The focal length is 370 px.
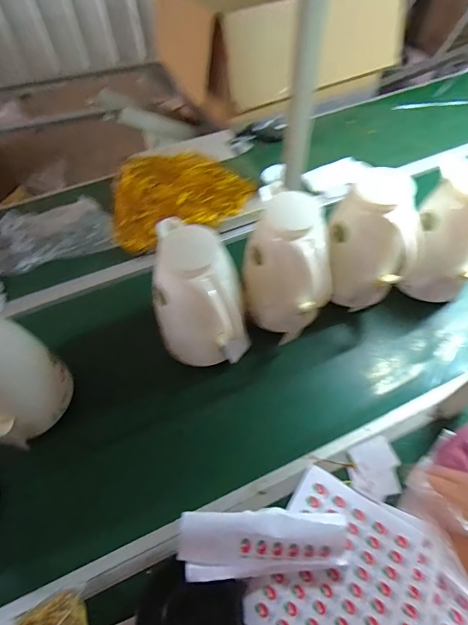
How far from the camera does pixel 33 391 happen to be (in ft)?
1.953

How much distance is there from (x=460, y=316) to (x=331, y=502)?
472 mm

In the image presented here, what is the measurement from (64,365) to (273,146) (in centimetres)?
84.4

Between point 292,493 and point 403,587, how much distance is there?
187mm

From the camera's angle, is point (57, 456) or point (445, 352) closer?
point (57, 456)

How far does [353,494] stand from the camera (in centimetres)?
58.7

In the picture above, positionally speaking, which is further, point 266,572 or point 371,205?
point 371,205

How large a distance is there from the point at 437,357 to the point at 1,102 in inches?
106.18

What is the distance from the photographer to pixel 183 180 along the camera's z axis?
908 millimetres

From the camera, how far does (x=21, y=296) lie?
82.0cm

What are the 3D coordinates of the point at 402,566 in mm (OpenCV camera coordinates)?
(239, 361, 531)

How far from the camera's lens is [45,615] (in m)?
0.472

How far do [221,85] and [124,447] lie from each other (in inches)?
37.64

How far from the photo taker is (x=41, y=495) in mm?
596

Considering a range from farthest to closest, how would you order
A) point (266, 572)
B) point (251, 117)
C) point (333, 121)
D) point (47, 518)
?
point (333, 121), point (251, 117), point (47, 518), point (266, 572)

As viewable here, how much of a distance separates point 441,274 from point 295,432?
15.89 inches

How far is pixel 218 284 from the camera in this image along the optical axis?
1.841 feet

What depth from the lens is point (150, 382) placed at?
68.9 cm

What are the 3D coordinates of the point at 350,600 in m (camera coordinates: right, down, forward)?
(0.160, 0.395, 0.515)

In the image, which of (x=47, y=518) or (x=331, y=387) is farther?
(x=331, y=387)

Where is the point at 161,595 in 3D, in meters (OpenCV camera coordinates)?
(-0.101, 0.392, 0.518)

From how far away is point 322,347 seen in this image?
73.2 cm

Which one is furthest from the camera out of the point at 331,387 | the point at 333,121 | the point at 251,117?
the point at 333,121
